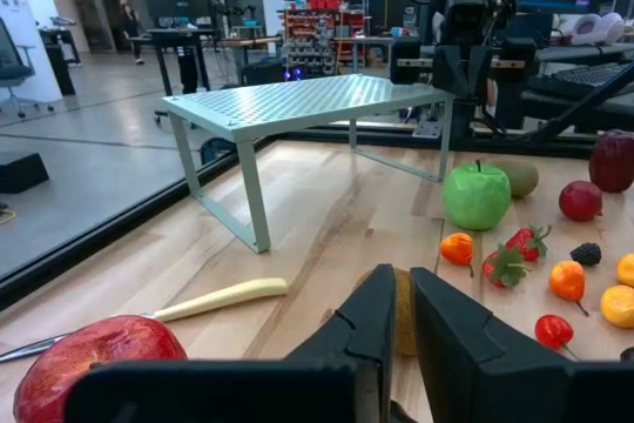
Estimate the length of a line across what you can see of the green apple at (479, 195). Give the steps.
Actual size ≈ 6.0 cm
Opposite edges: (444, 195), (510, 195)
Size in pixels = 510 - 444 = 66 px
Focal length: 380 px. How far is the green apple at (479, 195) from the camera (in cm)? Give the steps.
Depth = focal length · actual size / size in pixels = 380 · 6.0 / 66 = 34.5 cm
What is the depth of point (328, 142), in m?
0.585
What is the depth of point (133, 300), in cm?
30.4
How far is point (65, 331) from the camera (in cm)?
28.0
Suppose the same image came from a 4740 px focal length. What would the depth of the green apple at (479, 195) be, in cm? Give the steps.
Depth = focal length · actual size / size in pixels = 4740 · 6.0 / 66 = 430.9 cm
